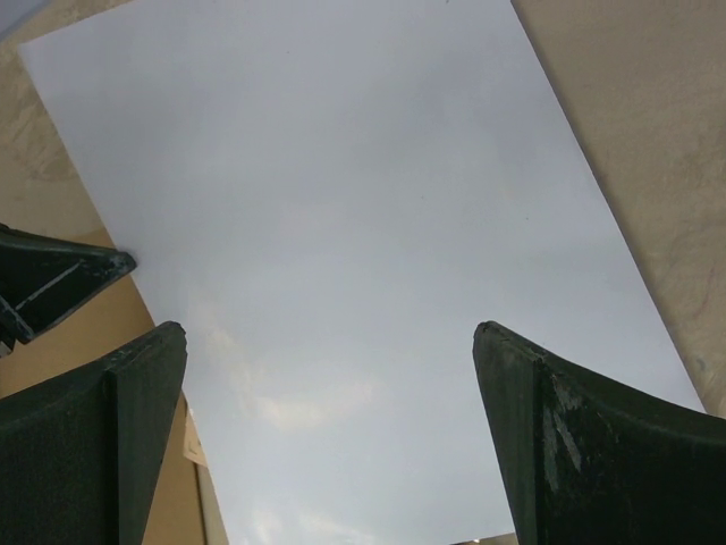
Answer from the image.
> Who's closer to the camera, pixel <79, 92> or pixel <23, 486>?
pixel <23, 486>
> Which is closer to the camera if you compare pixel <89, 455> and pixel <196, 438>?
pixel <89, 455>
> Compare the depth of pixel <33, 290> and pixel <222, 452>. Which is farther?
pixel <222, 452>
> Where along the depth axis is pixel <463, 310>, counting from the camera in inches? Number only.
11.2
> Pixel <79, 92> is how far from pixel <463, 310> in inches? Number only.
12.8
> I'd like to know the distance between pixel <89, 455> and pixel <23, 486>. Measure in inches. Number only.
0.8
